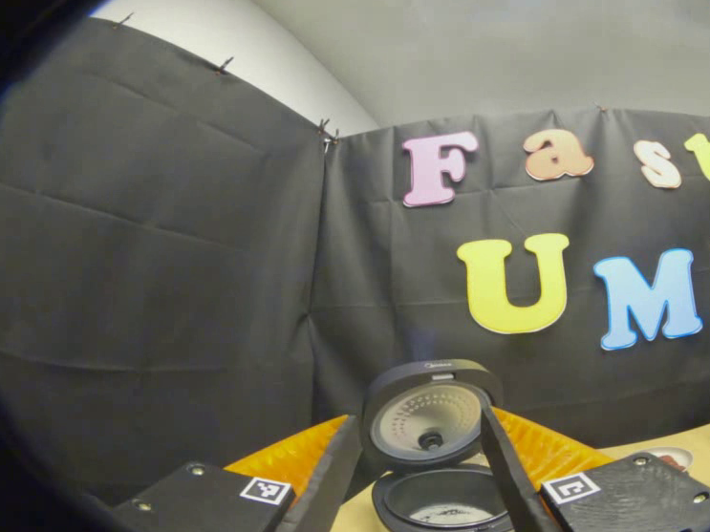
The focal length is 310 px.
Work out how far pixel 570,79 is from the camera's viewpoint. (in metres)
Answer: Depth: 1.79 metres.
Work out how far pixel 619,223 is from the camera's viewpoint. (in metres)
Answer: Depth: 0.70 metres.
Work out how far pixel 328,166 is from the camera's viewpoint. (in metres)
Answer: Depth: 1.40 metres.
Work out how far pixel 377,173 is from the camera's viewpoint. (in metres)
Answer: Depth: 1.25 metres.
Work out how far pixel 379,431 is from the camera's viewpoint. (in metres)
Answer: Depth: 0.40 metres.
